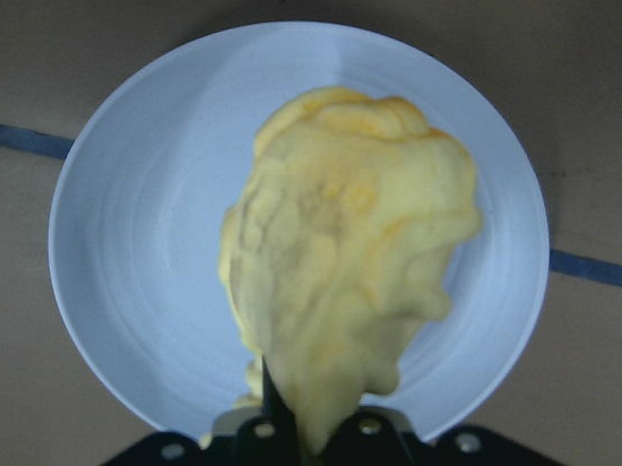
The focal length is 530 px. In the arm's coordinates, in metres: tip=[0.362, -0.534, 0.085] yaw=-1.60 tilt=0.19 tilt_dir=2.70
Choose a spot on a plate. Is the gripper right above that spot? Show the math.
Plate: pixel (155, 169)
Where the gripper would land: (302, 265)
Error right in the picture ≈ -0.062 m
Error up in the picture ≈ 0.048 m
Picture right, in the arm's axes = (cos(yaw), sin(yaw)) = (cos(-1.60), sin(-1.60)) = (-0.029, -1.000)
Picture up, in the arm's axes = (-sin(yaw), cos(yaw)) = (1.000, -0.029)
Move = error right · picture right + error up · picture up = -0.062 · (-0.029, -1.000) + 0.048 · (1.000, -0.029) = (0.050, 0.061) m
New position = tip + move = (0.362, -0.534) + (0.050, 0.061) = (0.412, -0.473) m
Length of the move = √(0.050² + 0.061²) = 0.079 m
Lined up (within 0.02 m)? 0.079 ≥ 0.02, so no
